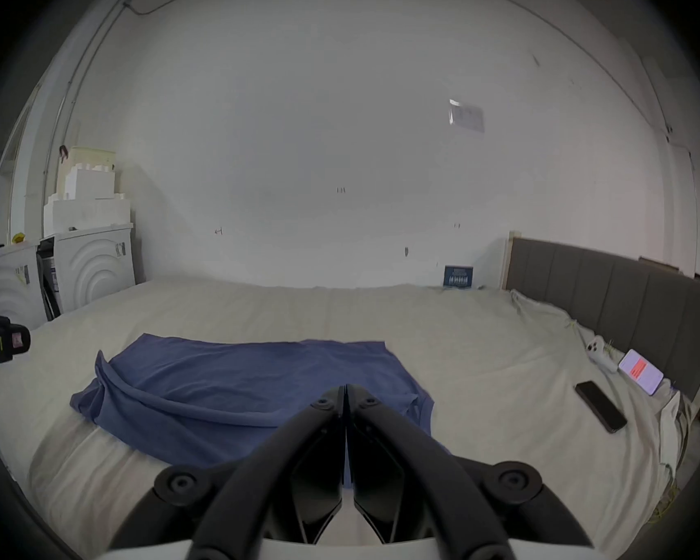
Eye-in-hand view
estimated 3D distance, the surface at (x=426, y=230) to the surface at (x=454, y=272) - 27 centimeters
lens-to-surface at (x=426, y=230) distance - 111 centimeters
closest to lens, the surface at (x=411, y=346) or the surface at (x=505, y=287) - The surface at (x=411, y=346)
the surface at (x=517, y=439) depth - 24 centimeters
